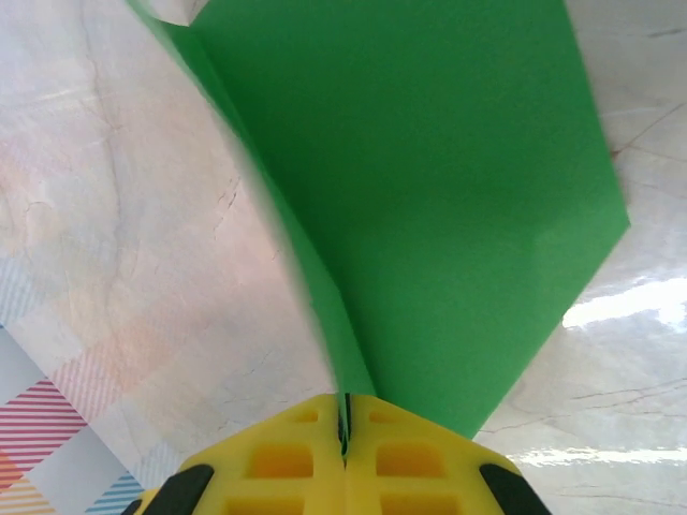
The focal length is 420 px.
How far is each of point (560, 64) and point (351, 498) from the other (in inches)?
3.57

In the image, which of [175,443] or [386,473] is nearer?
[386,473]

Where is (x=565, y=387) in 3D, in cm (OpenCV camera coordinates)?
(6.9, 3.9, 12.7)

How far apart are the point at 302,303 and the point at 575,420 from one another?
105 mm

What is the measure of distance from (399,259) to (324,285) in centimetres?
3.7

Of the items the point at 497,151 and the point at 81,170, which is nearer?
the point at 497,151

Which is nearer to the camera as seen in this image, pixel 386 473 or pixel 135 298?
pixel 386 473

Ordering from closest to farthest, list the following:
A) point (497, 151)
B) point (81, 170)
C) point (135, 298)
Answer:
point (497, 151) → point (81, 170) → point (135, 298)

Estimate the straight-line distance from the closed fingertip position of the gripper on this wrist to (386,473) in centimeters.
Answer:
2.2

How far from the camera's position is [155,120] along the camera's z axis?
0.17 metres

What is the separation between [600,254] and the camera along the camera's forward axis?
0.335ft

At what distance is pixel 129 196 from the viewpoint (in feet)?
0.68

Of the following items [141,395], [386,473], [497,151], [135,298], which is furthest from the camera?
[141,395]

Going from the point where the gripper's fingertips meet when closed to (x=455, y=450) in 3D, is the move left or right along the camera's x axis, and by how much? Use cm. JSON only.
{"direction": "right", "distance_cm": 1.7}

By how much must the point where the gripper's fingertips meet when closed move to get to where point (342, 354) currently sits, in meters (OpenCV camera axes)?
(0.000, 0.003, 0.074)

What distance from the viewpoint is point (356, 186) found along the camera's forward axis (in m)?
0.13

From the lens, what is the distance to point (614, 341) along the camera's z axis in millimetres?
112

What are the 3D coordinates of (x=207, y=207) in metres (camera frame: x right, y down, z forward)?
(-0.055, -0.022, 0.179)

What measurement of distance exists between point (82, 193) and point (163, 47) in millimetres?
124

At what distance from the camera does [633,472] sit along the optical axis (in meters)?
0.13

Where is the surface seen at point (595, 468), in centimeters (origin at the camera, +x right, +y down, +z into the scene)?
(8.4, 6.8, 13.6)

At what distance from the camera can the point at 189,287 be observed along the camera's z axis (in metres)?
0.22

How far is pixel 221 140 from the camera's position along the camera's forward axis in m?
0.15

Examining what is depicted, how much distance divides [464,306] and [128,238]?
0.611 feet

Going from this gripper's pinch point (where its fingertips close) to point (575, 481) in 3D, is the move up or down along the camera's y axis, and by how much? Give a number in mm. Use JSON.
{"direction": "down", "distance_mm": 41}

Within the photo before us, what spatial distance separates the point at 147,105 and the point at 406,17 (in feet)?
0.38

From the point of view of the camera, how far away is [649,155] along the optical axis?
0.09m
